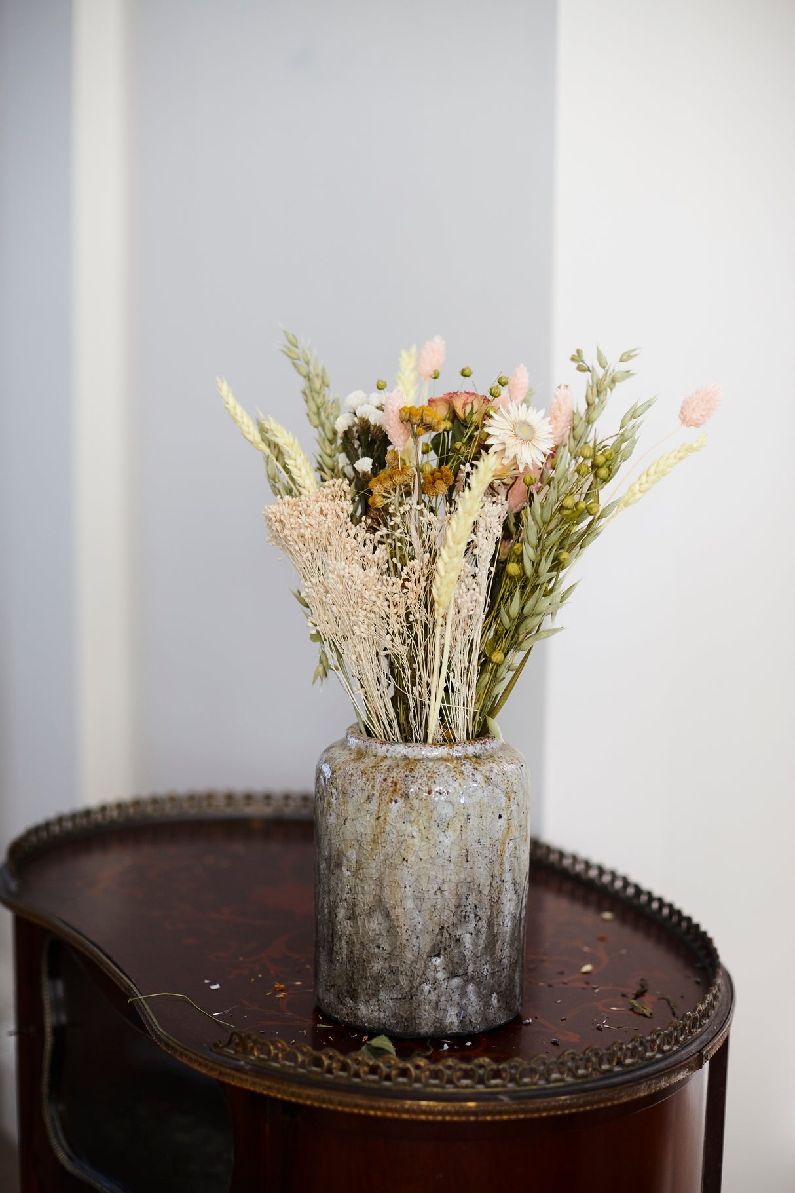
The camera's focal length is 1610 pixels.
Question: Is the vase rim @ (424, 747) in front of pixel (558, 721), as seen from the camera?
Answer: Yes.

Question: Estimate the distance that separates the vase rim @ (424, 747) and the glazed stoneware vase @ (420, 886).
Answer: Approx. 0.09 meters.

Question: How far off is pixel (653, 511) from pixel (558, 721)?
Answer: Approx. 0.19 meters.

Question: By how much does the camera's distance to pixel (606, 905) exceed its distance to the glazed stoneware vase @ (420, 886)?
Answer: Approx. 0.24 meters.

